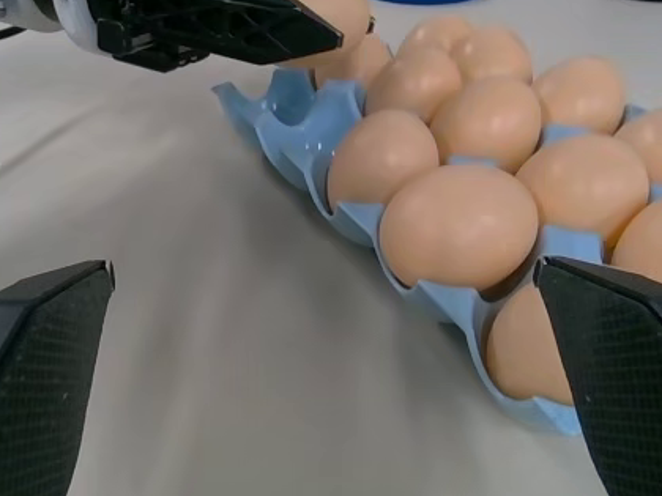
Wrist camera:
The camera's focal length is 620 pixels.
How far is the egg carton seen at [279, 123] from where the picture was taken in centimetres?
29.4
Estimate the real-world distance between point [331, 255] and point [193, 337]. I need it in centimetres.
6.8
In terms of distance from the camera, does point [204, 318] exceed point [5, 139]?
no
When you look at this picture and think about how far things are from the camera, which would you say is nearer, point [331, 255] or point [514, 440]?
point [514, 440]
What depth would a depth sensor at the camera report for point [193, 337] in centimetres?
21.7
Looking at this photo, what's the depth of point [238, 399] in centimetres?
19.5
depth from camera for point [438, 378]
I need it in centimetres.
20.3
